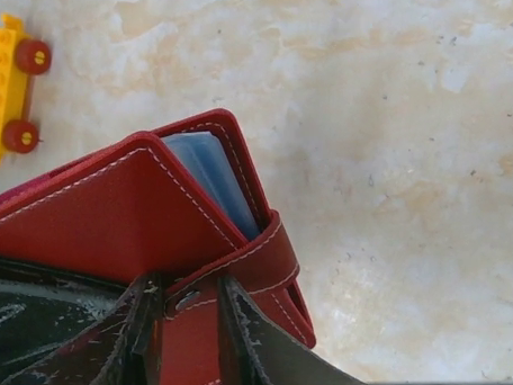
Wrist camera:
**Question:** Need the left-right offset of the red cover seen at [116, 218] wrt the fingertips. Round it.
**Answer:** Left 2 cm

